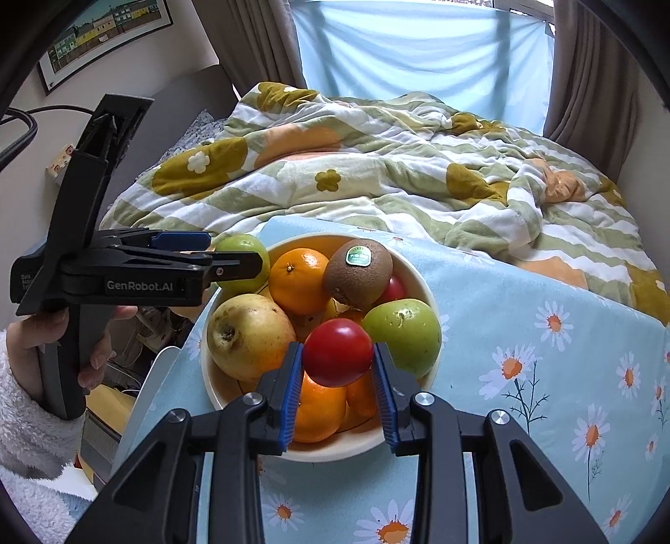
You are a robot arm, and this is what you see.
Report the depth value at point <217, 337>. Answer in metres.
about 0.173 m
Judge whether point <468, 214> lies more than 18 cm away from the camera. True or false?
true
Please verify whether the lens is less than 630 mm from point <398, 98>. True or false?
false
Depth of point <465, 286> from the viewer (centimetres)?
about 23.1 cm
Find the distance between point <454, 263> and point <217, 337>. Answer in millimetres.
about 232 mm
